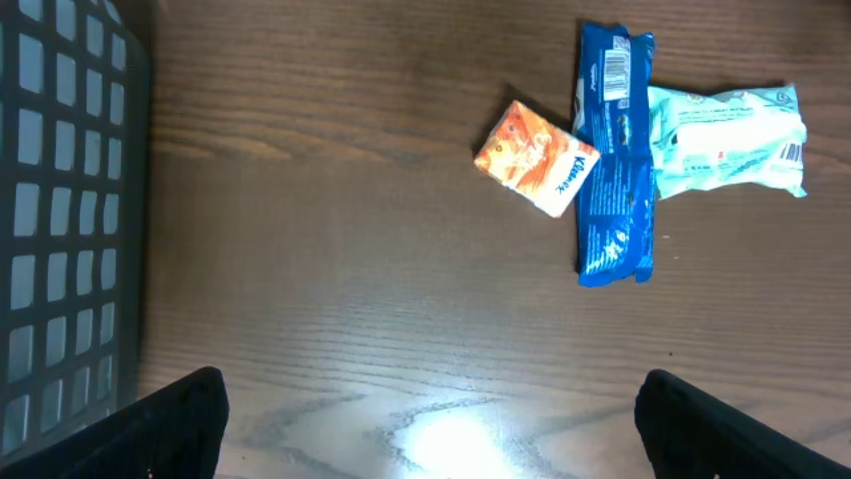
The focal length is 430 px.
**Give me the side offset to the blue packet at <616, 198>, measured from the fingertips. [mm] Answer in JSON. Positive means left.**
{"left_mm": -129}

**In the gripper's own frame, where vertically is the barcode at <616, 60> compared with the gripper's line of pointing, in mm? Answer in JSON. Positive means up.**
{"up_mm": 54}

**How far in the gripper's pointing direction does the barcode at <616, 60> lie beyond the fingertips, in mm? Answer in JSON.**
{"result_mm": 250}

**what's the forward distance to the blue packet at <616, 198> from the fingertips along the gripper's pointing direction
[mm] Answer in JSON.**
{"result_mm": 209}

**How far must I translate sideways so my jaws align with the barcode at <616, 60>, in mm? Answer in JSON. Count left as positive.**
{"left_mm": -129}

